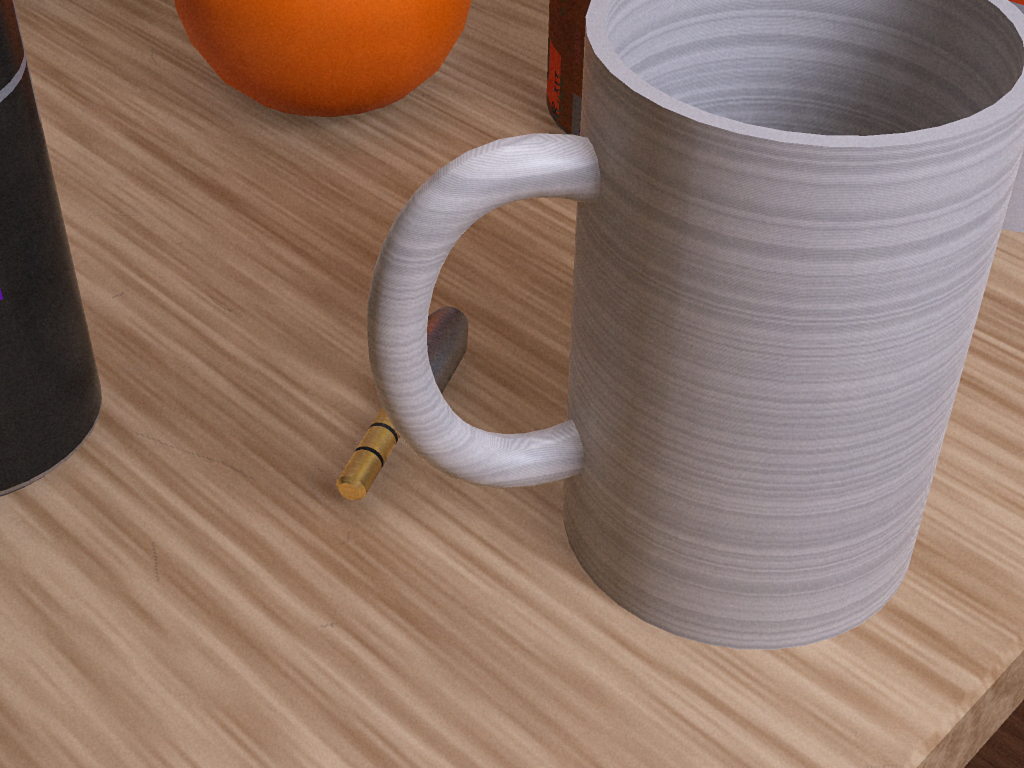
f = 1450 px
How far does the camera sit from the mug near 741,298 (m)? 0.214
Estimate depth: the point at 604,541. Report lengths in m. 0.265
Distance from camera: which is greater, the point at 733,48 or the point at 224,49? point at 224,49
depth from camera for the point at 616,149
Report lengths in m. 0.216
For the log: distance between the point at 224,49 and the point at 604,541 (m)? 0.181
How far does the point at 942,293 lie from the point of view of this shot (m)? 0.218
